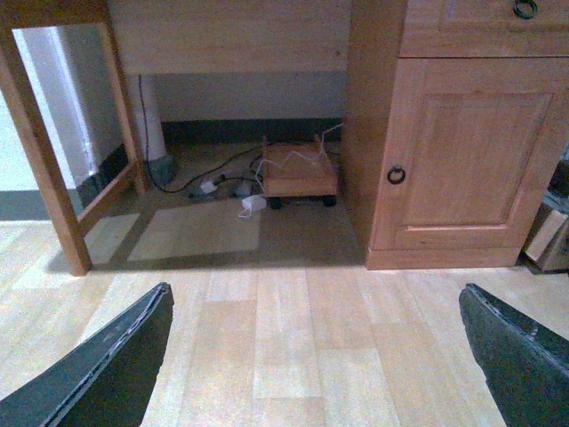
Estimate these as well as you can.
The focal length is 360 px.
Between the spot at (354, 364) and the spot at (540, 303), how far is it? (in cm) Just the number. 49.9
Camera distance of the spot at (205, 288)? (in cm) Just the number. 90.3
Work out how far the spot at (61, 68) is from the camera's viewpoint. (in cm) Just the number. 104.1
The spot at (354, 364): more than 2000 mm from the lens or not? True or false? False
